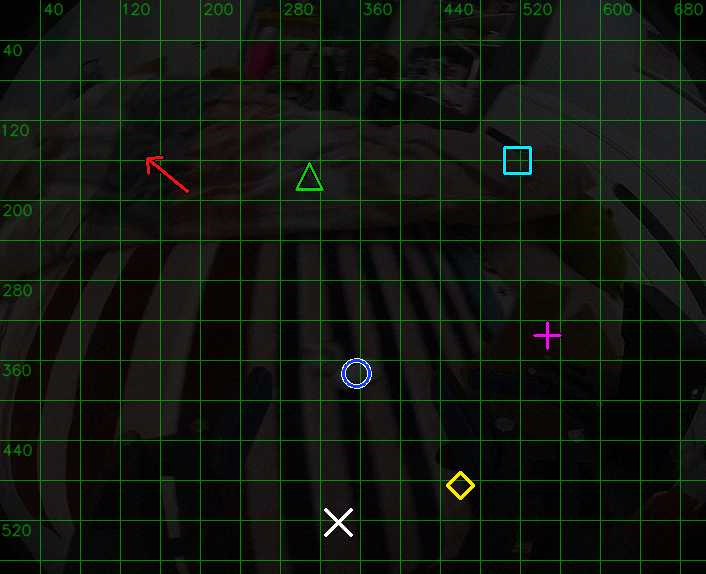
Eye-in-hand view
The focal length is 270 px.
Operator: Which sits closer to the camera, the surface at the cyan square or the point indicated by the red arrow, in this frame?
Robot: the point indicated by the red arrow
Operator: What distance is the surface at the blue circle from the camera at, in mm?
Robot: around 317 mm
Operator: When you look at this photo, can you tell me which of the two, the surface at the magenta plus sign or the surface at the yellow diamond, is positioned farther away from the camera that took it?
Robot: the surface at the magenta plus sign
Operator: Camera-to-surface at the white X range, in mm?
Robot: around 199 mm
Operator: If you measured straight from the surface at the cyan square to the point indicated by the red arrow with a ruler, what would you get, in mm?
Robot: around 724 mm
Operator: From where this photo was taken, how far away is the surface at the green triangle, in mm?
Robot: around 425 mm
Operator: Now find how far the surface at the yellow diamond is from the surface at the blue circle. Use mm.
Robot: around 197 mm
